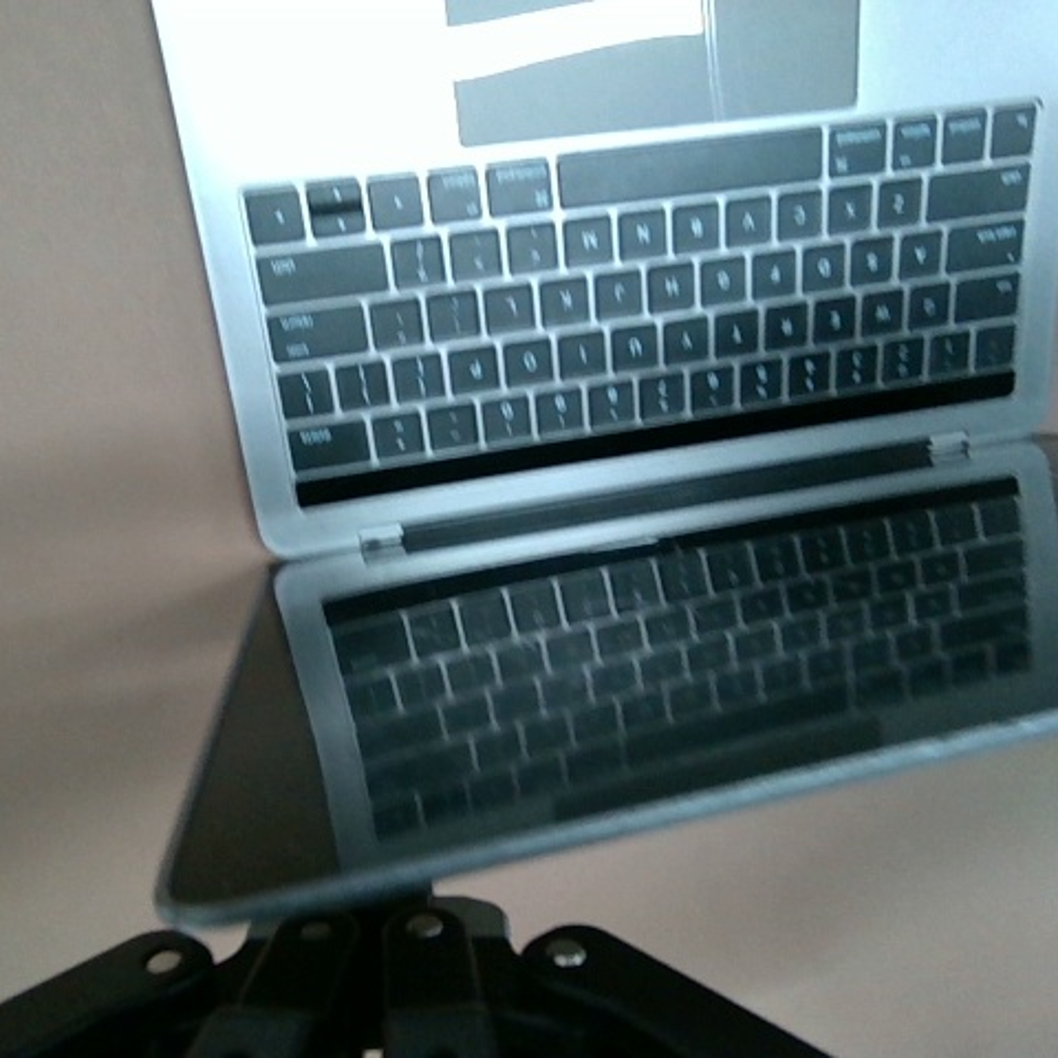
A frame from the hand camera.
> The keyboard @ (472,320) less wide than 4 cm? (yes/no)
no
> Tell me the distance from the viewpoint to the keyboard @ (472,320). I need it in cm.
The distance from the camera to the keyboard @ (472,320) is 28.2 cm.
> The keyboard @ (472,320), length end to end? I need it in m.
The longest measurement of the keyboard @ (472,320) is around 0.270 m.
